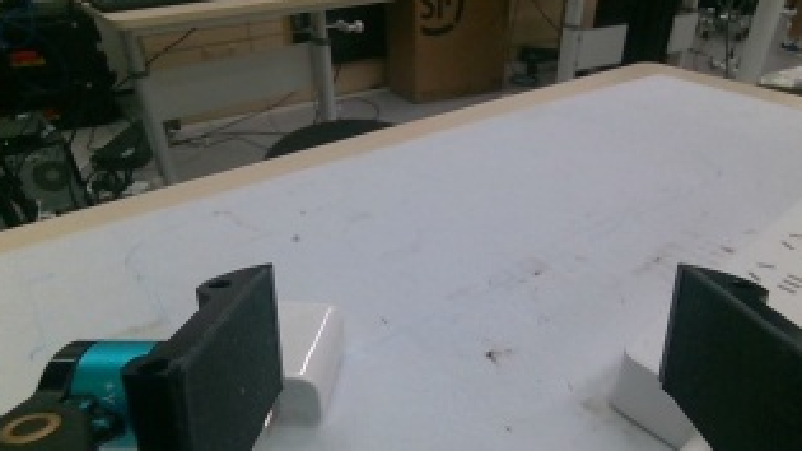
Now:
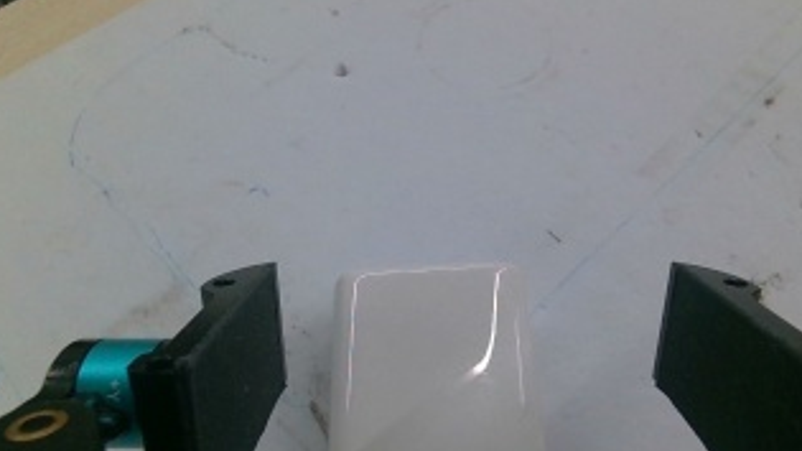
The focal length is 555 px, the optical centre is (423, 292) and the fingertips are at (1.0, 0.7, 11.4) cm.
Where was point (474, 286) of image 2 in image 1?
[315, 315]
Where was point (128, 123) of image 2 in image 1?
[165, 249]
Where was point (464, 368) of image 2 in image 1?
[298, 358]
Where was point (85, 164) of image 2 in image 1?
[133, 264]
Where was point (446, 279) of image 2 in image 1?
[301, 312]
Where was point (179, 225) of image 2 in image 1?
[173, 294]
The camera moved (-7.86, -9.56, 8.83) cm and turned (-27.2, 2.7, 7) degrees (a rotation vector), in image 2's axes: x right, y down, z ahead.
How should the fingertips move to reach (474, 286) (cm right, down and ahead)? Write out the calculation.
Same point in image 1: (315, 315)
Lens distortion: small
Without the rotation = (315, 315) rotated by (27.2, -2.7, -7) degrees = (262, 52)
Parallax in y = 52 - 286 = -234 px
Pixels from centre = 52 - 292 = -240 px
Depth = (focal length · move down - pixels from centre · move ahead) / parallax = (555 · (-9.56) - (-240) · 8.83) / (-234) = (-5305.8 - (-2119.2)) / (-234) = -3186.6 / (-234) = 13.6 cm
Right of the camera = (x - centre x) · depth / focal length = (474 - 423) · 13.6 / 555 = 1.2 cm
Down from the camera = (y - centre y) · depth / focal length = (286 - 292) · 13.6 / 555 = -0.1 cm
From the fingertips = (right, down, depth) - fingertips = (1.2, -0.1, 13.6) - (1.0, 0.7, 11.4) = (0.2, -0.8, 2.2) cm
If I closed now, would that point be between the fingertips? no
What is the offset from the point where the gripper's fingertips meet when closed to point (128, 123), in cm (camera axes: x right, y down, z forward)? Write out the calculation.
Same point in image 1: (165, 249)
Lens distortion: small
Without the rotation = (165, 249) rotated by (27.2, -2.7, -7) degrees = (67, -11)
Parallax in y = -11 - 123 = -134 px
Pixels from centre = -11 - 292 = -303 px
Depth = (focal length · move down - pixels from centre · move ahead) / parallax = (555 · (-9.56) - (-303) · 8.83) / (-134) = (-5305.8 - (-2675.49)) / (-134) = -2630.31 / (-134) = 19.6 cm
Right of the camera = (x - centre x) · depth / focal length = (128 - 423) · 19.6 / 555 = -10.4 cm
Down from the camera = (y - centre y) · depth / focal length = (123 - 292) · 19.6 / 555 = -6.0 cm
From the fingertips = (right, down, depth) - fingertips = (-10.4, -6.0, 19.6) - (1.0, 0.7, 11.4) = (-11.4, -6.7, 8.2) cm
If I closed now, would that point be between the fingertips? no
